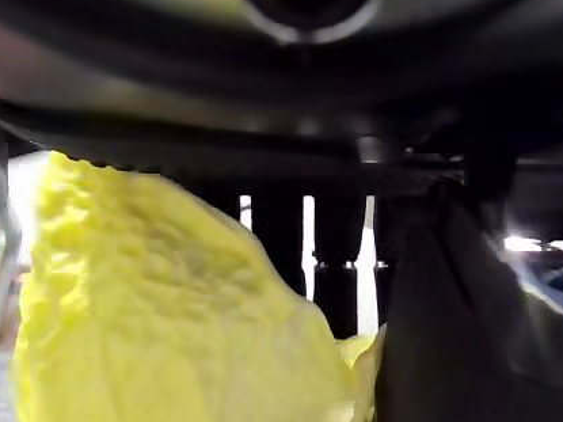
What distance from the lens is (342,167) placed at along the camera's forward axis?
0.060m

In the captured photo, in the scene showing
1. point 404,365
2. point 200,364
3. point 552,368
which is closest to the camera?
point 552,368

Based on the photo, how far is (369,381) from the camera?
0.261ft

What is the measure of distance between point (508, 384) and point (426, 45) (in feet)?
0.132

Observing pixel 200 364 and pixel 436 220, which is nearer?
pixel 436 220

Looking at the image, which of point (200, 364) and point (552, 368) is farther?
point (200, 364)

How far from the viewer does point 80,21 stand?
0.046 metres

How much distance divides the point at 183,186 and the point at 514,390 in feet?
0.250

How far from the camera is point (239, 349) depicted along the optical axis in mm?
85

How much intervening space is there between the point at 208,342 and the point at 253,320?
0.035ft

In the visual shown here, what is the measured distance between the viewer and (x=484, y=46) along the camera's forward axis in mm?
44

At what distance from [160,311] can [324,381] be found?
3.9 centimetres

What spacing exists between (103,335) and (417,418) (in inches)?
2.61

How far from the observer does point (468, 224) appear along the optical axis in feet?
0.175

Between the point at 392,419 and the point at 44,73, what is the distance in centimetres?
7.3

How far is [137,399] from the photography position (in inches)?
3.26

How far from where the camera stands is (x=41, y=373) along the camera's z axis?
86mm

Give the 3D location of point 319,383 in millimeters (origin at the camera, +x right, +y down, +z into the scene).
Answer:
(8, 37, 83)

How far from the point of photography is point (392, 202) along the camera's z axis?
0.300 feet

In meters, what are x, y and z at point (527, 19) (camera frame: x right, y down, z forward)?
(0.024, -0.019, 0.041)

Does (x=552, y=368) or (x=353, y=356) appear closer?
(x=552, y=368)

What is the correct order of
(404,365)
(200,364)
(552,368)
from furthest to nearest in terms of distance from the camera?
(200,364), (404,365), (552,368)

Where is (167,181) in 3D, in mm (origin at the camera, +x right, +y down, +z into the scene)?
(-26, -6, 95)
